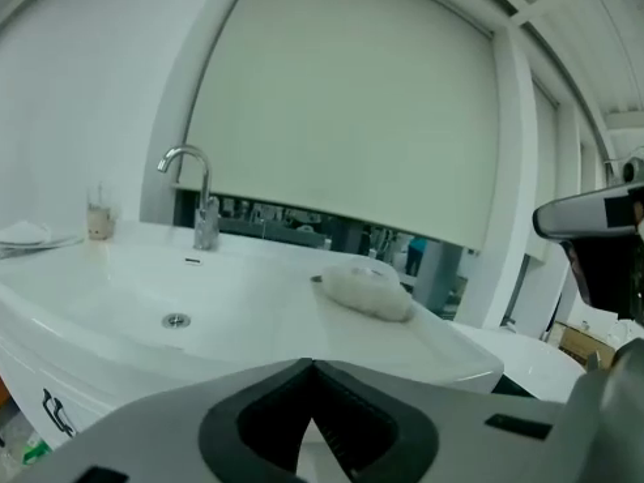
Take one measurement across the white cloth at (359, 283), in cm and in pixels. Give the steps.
Physical size: about 17.6 cm
Edge pixels: (323, 271), (413, 301)
Size in pixels = sqrt((413 - 323)^2 + (301 - 271)^2) = 95 px
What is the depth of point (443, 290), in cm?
129.3
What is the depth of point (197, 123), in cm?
60.5
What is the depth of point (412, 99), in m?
0.668
